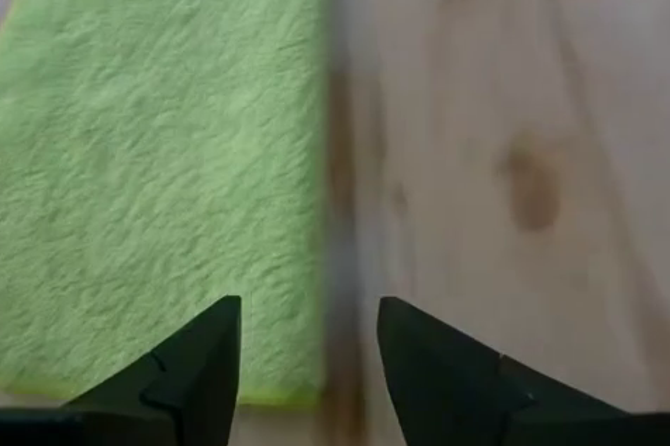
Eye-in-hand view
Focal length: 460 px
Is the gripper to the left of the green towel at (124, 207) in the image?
No
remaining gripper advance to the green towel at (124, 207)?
~76 millimetres
